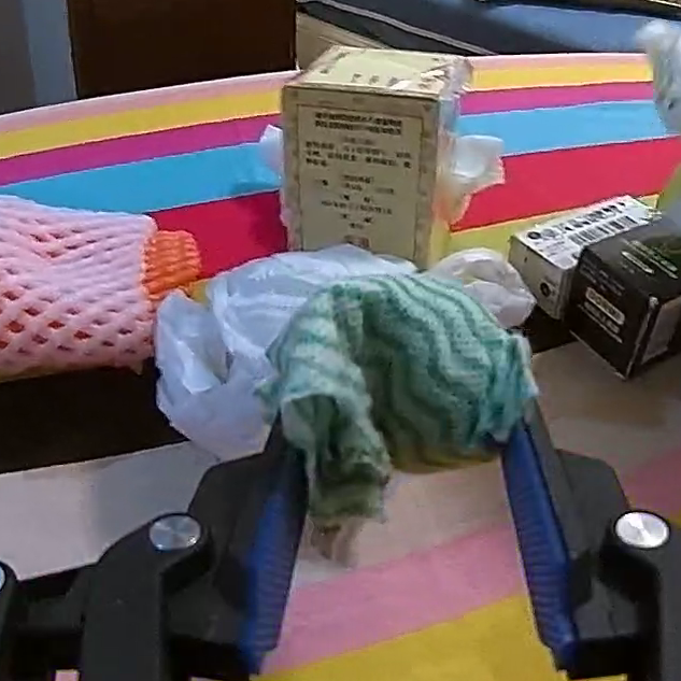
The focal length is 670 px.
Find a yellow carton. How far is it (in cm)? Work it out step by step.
Location: (368, 161)
Opposite edges: (284, 140), (443, 162)
Apparent span = sqrt((443 - 284)**2 + (162 - 140)**2) = 161 px
True span ~ 5.2 cm
Distance from the camera = focal length * true span / apparent span = 670 * 5.2 / 161 = 21.6 cm
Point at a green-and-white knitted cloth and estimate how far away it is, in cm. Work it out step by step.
Location: (400, 354)
Opposite edges: (328, 288), (439, 463)
Apparent span = sqrt((439 - 328)**2 + (463 - 288)**2) = 207 px
True span ~ 3.4 cm
Distance from the camera = focal length * true span / apparent span = 670 * 3.4 / 207 = 11.0 cm
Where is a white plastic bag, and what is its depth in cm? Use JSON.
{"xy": [220, 345], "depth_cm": 17.1}
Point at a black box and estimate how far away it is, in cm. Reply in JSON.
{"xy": [648, 291], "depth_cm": 22.2}
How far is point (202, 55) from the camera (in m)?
0.73
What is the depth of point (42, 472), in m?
0.18
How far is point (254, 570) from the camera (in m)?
0.07
